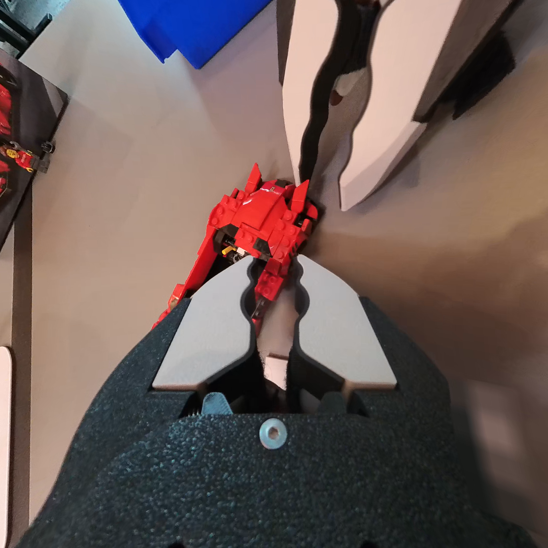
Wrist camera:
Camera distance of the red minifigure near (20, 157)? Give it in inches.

approximately 11.5 inches

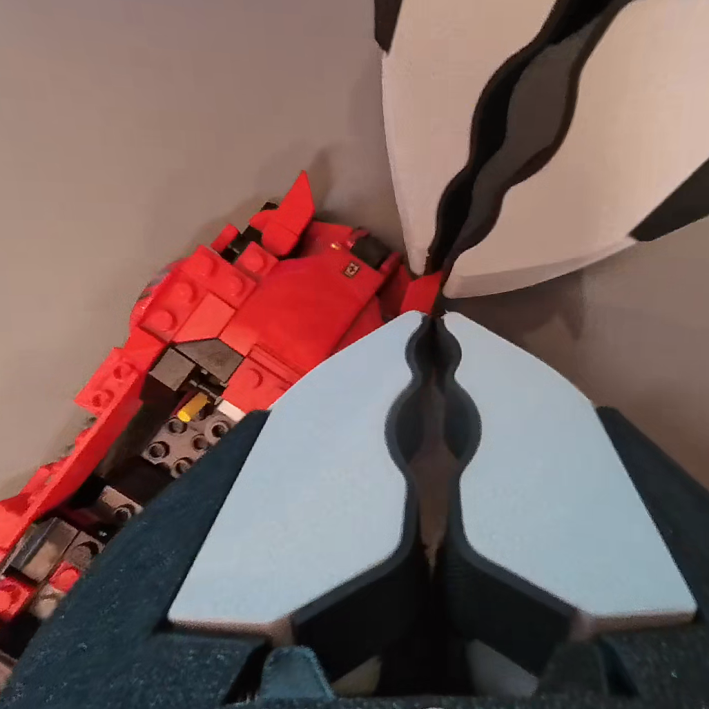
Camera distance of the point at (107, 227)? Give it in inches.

approximately 6.5 inches

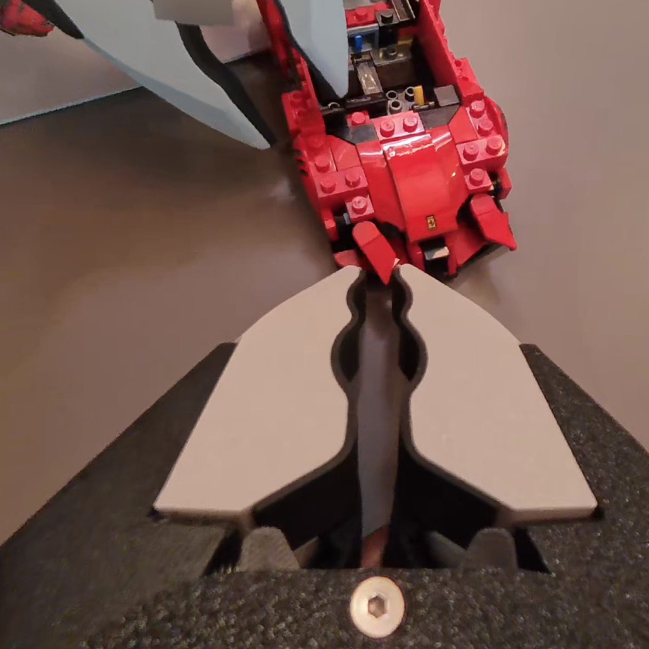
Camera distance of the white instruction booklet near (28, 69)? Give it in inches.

approximately 7.6 inches

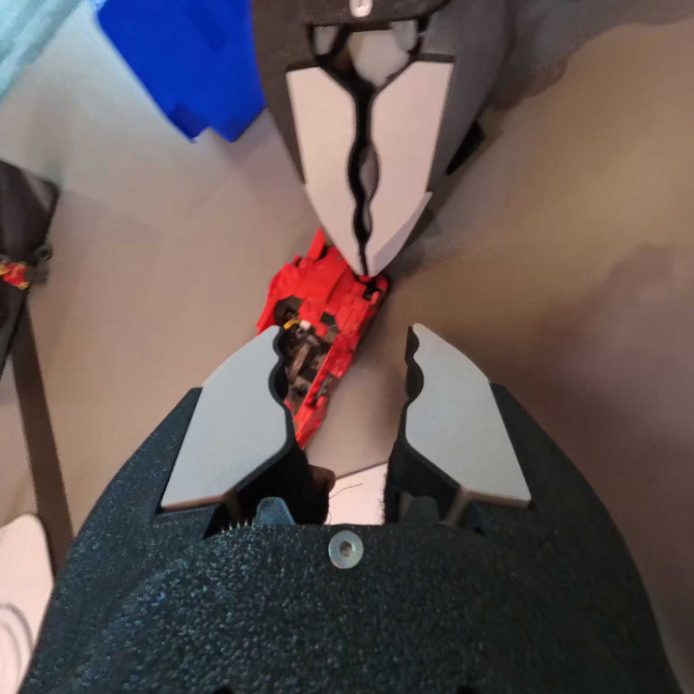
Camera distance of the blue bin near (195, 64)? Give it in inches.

approximately 7.2 inches

